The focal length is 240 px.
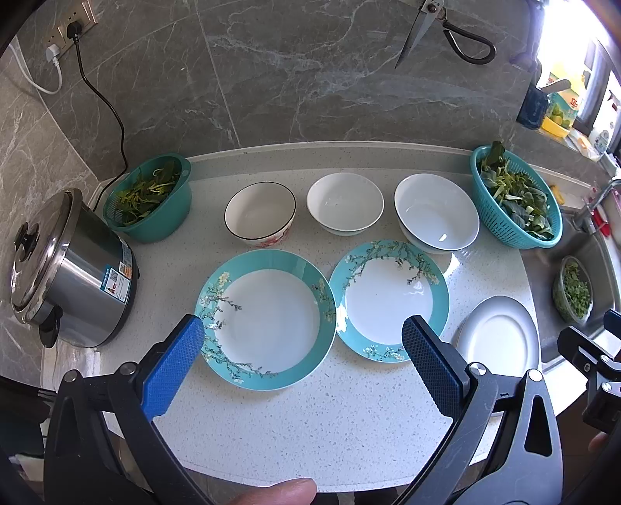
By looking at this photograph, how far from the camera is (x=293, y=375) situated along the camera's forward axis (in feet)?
0.86

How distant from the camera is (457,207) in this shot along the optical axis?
1.130 feet

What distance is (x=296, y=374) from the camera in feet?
0.87

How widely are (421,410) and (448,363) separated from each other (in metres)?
0.25

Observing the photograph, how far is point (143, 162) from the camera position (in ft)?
1.27

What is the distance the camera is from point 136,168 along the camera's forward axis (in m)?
0.37

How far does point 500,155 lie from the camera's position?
1.067 ft

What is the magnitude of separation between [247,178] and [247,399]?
37.8 centimetres

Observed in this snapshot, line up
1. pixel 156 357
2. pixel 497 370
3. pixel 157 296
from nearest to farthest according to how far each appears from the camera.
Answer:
pixel 156 357 < pixel 497 370 < pixel 157 296

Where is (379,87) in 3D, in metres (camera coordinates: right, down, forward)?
(0.105, -0.259, 0.288)

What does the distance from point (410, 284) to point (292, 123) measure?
1.035 feet

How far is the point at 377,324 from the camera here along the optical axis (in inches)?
11.71

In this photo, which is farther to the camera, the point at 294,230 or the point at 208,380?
the point at 294,230

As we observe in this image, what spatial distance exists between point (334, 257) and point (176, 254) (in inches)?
10.53

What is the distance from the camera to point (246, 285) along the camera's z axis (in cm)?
33.1

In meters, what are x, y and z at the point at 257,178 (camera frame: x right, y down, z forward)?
(-0.102, -0.148, 0.429)

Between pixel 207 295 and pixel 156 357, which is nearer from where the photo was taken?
pixel 156 357

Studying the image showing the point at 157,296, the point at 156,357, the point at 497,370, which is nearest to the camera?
the point at 156,357

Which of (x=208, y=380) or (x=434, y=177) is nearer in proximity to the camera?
(x=208, y=380)

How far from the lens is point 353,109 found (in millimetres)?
328

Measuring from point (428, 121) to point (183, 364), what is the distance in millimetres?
457

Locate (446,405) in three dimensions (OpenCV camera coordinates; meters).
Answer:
(0.048, 0.052, 0.062)

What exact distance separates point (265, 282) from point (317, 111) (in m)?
0.28
